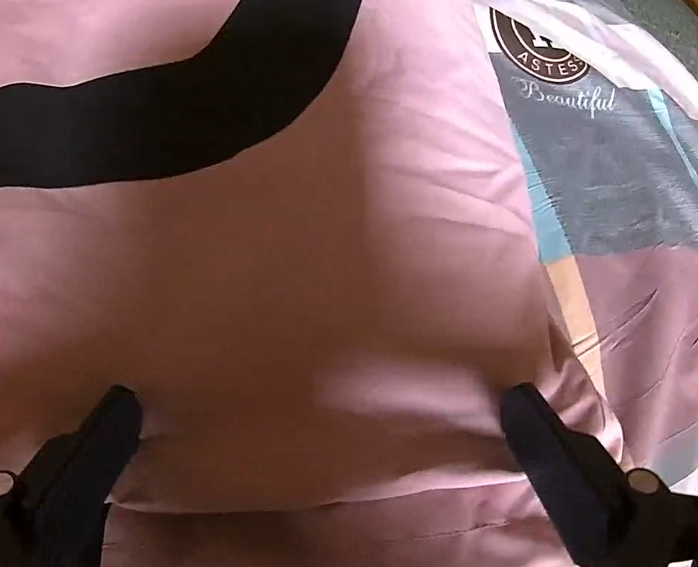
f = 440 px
Give me the range from the camera to the spot located at [202, 264]. (Unit: mm) Answer: 118 mm
From where this photo was taken, how far away is the surface at [80, 452] (mm)? Answer: 71 mm
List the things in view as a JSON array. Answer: ["pink fabric item with a black curved band", "multicoloured printed cloth", "round dark brown logo", "two black gripper fingers"]
Distance of the surface at [596, 10] from the lens (mm)? Answer: 355 mm
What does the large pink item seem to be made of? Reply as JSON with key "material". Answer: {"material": "fabric"}
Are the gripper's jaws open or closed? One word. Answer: Open
